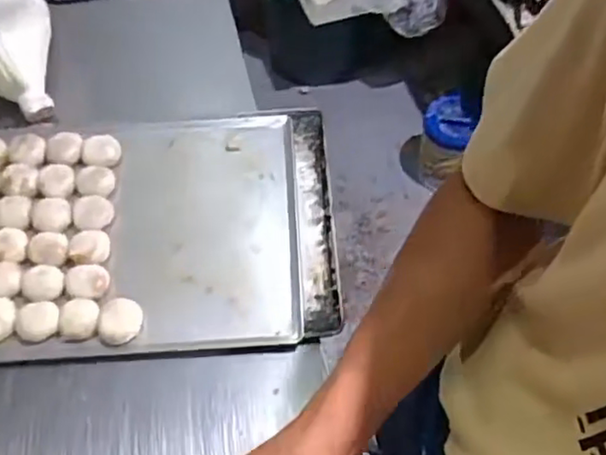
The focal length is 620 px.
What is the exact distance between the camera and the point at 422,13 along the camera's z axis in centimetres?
174.3

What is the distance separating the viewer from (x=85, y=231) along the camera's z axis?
31.56 inches

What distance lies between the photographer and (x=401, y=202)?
190.4 cm

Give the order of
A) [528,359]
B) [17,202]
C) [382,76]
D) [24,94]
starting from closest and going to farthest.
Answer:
[528,359] < [17,202] < [24,94] < [382,76]

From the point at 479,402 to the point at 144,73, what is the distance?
1038mm

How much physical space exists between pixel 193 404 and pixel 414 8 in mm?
1359

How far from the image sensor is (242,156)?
2.860 feet

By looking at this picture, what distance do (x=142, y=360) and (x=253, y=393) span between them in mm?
137

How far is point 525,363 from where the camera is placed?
1.367ft

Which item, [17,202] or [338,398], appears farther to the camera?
[17,202]

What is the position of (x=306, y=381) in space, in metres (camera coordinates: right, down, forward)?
(0.004, 0.184, 0.729)

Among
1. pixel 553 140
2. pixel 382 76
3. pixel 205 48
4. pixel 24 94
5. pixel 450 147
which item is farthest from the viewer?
pixel 382 76

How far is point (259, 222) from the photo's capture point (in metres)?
0.810

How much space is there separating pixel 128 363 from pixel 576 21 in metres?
0.585

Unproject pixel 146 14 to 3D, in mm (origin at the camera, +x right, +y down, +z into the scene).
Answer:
(-279, -377, 1144)

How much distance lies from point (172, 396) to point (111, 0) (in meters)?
0.714

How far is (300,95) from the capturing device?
7.134ft

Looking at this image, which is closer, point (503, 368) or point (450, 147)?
point (503, 368)

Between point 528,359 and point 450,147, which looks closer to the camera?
point 528,359

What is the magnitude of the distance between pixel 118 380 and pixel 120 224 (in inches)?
8.03

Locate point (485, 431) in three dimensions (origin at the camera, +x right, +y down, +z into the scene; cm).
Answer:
(12.6, 14.0, 41.8)

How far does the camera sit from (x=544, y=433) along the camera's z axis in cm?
36.8

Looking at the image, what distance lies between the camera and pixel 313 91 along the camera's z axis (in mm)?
2156
